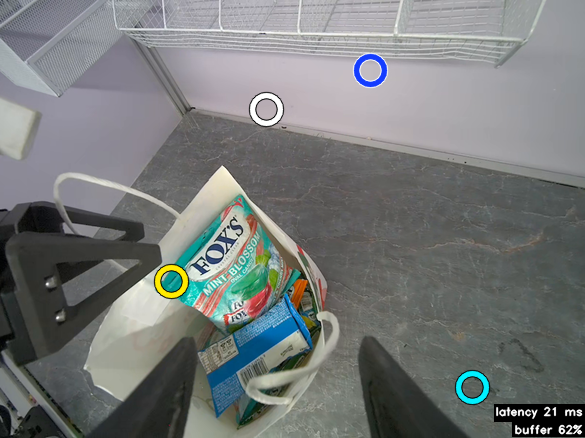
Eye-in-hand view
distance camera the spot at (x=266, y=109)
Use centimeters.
I'd estimate 65.4 cm.
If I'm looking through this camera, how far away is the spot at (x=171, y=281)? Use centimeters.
The spot at (x=171, y=281) sits about 24.5 cm away.
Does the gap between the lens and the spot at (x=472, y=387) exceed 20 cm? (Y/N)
Y
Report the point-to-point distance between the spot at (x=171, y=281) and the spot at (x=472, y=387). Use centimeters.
Just about 41.9 cm.
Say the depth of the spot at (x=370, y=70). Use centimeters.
The depth is 47.1 cm.
